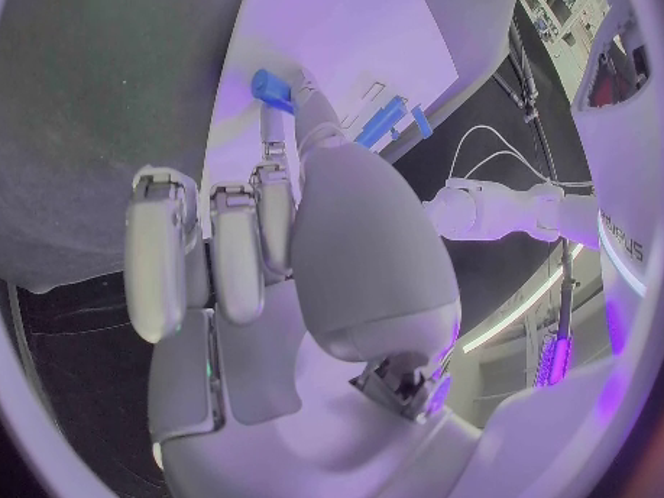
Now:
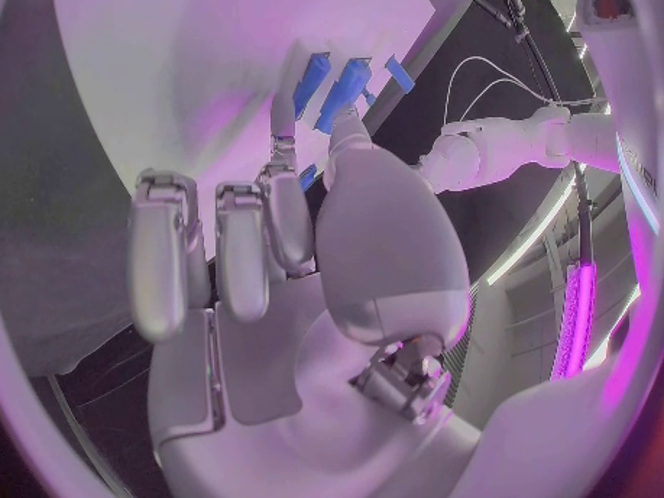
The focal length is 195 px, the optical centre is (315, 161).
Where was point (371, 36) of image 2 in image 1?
[408, 83]
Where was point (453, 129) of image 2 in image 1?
[456, 184]
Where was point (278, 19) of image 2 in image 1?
[363, 49]
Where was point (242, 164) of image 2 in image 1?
[291, 149]
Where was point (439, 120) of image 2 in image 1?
[444, 175]
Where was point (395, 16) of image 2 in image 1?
[428, 73]
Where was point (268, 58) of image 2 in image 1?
[346, 73]
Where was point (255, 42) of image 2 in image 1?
[345, 58]
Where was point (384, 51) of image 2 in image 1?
[413, 98]
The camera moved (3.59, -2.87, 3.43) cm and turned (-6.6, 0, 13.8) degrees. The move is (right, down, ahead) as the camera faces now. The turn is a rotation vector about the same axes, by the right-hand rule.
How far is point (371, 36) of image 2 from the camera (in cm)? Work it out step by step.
In image 1: (408, 83)
Lens distortion: too large to triangulate
Depth ≈ 16.9 cm
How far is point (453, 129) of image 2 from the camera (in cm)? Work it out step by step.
In image 1: (456, 184)
Lens distortion: too large to triangulate
Depth ≈ 34.9 cm
